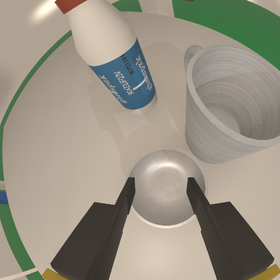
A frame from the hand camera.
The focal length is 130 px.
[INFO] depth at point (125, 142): 16.2 cm
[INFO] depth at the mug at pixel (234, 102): 10.5 cm
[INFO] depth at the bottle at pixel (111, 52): 7.4 cm
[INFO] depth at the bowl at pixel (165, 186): 12.9 cm
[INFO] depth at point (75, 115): 20.7 cm
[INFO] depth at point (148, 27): 22.9 cm
